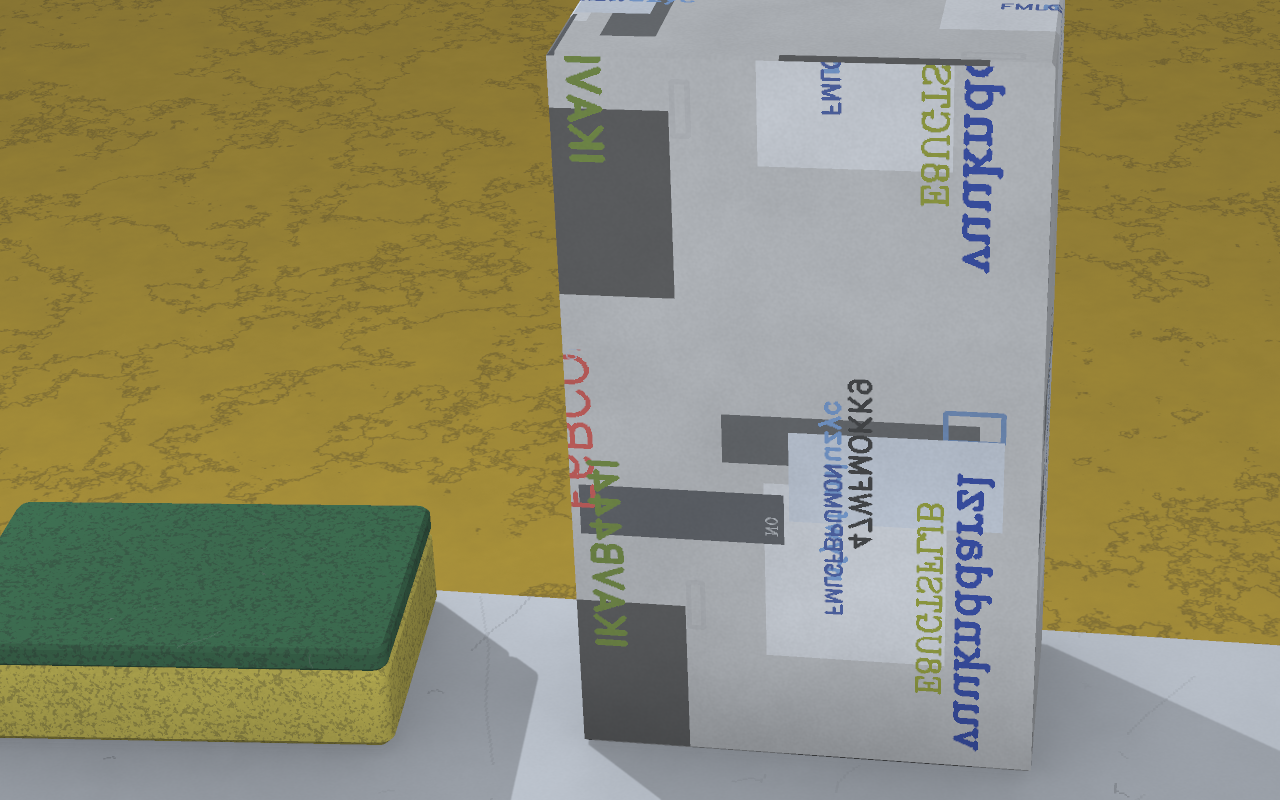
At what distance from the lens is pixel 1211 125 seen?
294.7 cm

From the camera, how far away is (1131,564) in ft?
6.88

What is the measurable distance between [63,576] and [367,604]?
7.8 cm

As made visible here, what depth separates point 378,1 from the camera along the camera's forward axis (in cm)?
345.8

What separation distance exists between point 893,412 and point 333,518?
6.57 inches

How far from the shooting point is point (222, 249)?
107.78 inches

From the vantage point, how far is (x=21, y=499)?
226.6 centimetres

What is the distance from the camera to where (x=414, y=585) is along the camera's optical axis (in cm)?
64.9

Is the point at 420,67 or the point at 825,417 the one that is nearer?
the point at 825,417

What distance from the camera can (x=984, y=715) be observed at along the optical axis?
597 millimetres

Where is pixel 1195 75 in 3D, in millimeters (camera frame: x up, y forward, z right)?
(381, 3092, 653)

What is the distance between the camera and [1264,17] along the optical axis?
3.27 metres

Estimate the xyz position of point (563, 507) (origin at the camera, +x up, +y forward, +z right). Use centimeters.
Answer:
(-9.1, 221.7, -6.4)

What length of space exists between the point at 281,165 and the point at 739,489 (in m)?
2.42

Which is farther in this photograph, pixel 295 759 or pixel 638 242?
pixel 295 759

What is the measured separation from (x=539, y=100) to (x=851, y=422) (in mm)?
2561

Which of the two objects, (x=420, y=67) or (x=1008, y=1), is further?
(x=420, y=67)

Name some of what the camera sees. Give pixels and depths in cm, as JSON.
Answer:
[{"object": "box", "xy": [809, 369], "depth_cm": 56.5}]
